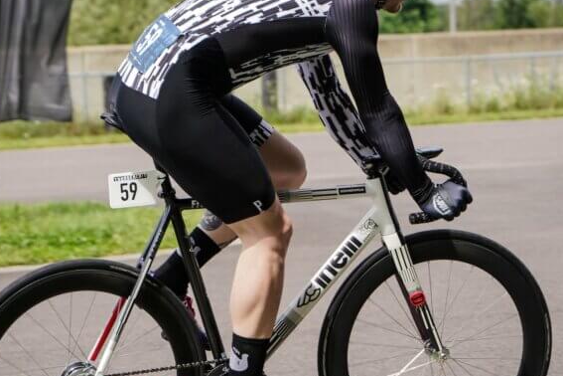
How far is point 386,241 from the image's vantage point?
4.04 meters

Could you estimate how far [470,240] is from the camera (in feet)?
13.4

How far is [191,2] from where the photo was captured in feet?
12.4

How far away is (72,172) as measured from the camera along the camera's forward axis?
50.0 ft

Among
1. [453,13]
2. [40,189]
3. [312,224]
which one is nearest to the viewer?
[312,224]

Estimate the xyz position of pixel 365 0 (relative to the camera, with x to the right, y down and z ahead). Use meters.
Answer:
(0.25, -0.55, 3.63)

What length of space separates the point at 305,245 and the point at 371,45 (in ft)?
17.5

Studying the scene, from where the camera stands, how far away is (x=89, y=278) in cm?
378

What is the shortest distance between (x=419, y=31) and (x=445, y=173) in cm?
6038

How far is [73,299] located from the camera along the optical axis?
3.79 meters

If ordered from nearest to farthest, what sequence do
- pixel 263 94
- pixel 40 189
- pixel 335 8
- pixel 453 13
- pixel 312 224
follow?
pixel 335 8, pixel 312 224, pixel 40 189, pixel 263 94, pixel 453 13

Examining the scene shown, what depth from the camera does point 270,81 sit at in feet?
76.3

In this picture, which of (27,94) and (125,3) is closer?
(27,94)

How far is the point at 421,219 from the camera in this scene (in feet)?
12.7

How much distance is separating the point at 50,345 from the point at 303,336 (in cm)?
245

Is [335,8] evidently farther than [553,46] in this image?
No

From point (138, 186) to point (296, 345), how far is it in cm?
230

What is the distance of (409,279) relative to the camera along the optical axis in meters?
4.06

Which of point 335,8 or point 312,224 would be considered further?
point 312,224

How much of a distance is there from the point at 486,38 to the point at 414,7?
1667 inches

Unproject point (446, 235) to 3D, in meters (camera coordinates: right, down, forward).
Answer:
(0.54, 0.16, 4.07)

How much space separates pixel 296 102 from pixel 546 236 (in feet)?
48.5

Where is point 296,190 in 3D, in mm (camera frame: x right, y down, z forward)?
(48, 8, 3983)
